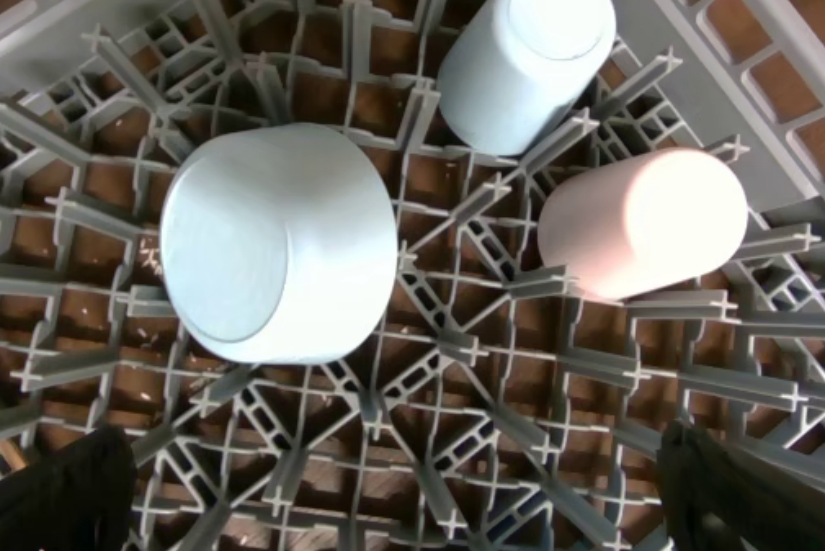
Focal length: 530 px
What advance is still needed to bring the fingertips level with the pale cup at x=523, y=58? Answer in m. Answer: 0.188
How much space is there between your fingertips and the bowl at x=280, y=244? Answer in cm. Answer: 12.7
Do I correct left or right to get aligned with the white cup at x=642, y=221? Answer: right
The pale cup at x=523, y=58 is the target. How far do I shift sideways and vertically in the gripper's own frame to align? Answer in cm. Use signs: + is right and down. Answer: +6.2, -6.1
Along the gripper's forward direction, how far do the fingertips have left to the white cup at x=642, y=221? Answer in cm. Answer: 14.1
